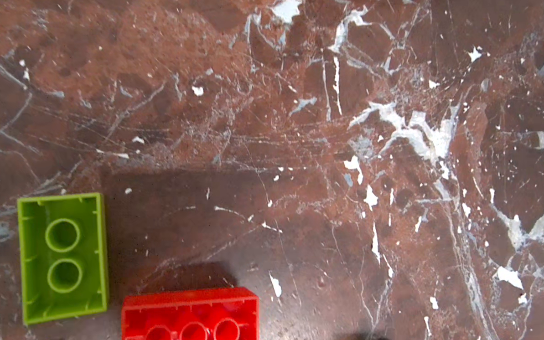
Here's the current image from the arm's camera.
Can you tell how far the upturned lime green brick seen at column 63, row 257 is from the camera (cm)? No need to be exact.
Its depth is about 12 centimetres.
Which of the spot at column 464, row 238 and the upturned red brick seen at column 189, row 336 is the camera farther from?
The spot at column 464, row 238 is farther.
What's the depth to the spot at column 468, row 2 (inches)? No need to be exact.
It's roughly 11 inches from the lens.
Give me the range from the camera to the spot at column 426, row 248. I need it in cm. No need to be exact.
I'd say 23 centimetres.
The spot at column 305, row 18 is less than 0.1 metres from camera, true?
no
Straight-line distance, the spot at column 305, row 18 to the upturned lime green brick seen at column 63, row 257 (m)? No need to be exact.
I get 0.19 metres.
